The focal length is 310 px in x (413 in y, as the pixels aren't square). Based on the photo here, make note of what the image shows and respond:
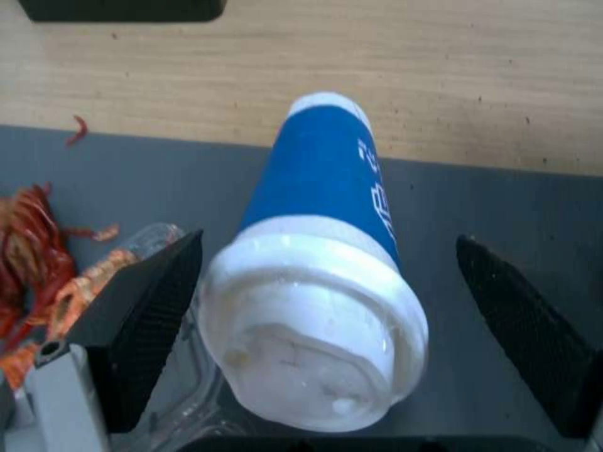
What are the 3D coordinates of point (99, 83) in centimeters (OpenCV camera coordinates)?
(-20.4, -10.8, 30.5)

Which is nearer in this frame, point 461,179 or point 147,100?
point 461,179

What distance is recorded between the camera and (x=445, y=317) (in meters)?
0.18

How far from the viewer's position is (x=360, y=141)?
6.58 inches

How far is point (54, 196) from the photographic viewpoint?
23.2 cm

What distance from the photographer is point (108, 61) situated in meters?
0.32

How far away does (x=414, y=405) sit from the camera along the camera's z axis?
0.16 metres

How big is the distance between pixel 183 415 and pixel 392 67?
28.7 centimetres

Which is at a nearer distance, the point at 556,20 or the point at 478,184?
the point at 478,184

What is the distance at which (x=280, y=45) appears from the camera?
328 millimetres

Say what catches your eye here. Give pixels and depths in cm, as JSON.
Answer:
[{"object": "cup", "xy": [320, 263], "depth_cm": 9.8}]

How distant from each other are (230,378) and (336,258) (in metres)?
0.06

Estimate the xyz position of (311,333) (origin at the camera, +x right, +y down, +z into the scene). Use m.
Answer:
(0.003, 0.026, 0.100)

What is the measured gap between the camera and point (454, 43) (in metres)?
0.32

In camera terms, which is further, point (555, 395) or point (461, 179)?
point (461, 179)

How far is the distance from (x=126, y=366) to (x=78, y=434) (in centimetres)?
1.6

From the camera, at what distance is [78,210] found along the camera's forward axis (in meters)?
0.23

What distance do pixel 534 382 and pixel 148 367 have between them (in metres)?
0.11
